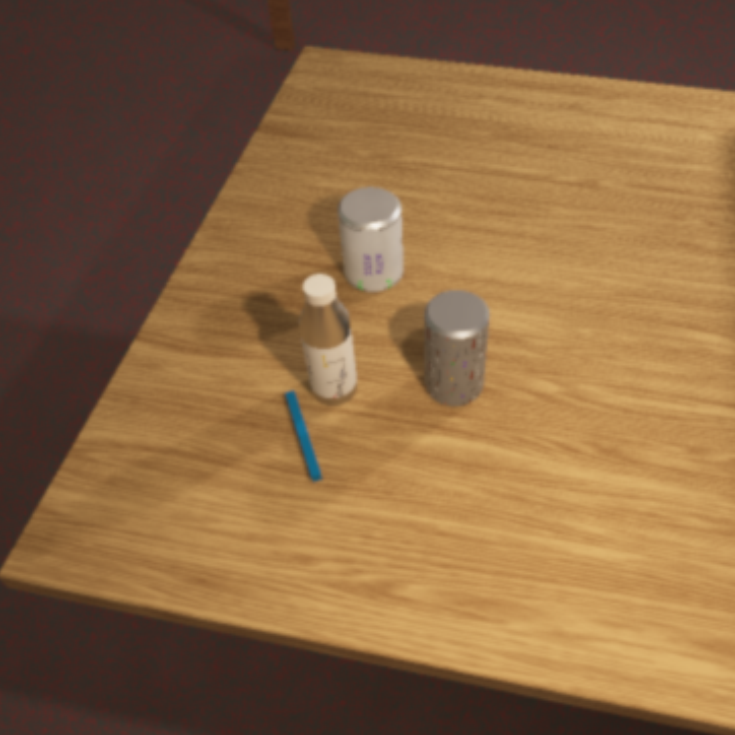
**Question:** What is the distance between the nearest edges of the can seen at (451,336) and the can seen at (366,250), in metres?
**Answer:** 0.133 metres

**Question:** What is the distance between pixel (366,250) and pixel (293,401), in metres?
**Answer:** 0.197 metres

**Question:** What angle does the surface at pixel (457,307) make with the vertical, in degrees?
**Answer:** 90°

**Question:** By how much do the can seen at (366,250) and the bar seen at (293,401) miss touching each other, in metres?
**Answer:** 0.172 metres

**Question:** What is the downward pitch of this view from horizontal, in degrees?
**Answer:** 51°

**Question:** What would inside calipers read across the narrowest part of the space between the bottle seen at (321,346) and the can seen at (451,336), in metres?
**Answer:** 0.076 metres

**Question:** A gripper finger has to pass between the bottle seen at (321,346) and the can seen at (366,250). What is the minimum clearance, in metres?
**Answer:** 0.123 metres

